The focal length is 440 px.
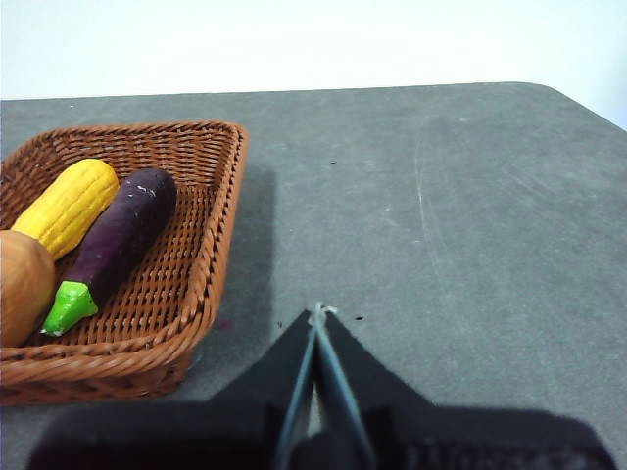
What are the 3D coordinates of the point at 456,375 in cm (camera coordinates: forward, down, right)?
(25.7, 8.2, 7.8)

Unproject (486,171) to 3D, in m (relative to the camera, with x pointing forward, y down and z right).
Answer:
(0.466, -0.065, 0.174)

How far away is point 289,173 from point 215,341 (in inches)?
9.28

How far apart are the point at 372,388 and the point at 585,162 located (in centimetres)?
49.6

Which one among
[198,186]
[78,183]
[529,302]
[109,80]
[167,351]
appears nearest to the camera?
[167,351]

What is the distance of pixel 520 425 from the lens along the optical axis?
55mm

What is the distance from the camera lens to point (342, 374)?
0.09 m

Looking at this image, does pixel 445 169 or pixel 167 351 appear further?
pixel 445 169

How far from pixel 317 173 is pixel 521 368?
281 mm

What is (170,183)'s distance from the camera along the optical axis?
1.188ft

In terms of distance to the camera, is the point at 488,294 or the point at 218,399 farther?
the point at 488,294

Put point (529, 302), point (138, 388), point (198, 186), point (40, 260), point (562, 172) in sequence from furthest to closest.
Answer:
point (562, 172) → point (198, 186) → point (529, 302) → point (40, 260) → point (138, 388)

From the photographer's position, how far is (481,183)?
44.6 centimetres

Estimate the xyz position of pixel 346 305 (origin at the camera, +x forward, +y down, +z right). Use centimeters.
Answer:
(30.6, 5.0, 1.7)

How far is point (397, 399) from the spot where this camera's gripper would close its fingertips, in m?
0.06

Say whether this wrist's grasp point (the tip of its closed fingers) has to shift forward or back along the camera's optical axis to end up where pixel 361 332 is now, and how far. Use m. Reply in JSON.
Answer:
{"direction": "forward", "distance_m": 0.151}

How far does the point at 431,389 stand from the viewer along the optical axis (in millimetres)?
249

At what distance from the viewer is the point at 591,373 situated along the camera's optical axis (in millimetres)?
257

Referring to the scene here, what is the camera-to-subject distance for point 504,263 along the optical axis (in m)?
0.34

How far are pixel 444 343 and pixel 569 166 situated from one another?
0.30 metres

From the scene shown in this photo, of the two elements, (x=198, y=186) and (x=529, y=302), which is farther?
(x=198, y=186)

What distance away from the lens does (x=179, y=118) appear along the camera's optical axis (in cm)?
61.1

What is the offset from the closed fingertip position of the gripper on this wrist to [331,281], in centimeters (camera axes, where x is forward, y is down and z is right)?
(19.2, 1.0, 0.8)

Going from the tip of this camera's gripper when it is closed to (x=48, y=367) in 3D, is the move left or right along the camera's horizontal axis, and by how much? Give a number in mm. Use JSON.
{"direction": "left", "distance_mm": 113}

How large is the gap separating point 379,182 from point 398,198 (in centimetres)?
3.6

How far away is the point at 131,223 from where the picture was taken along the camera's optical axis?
0.31 metres

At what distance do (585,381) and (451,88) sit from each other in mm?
560
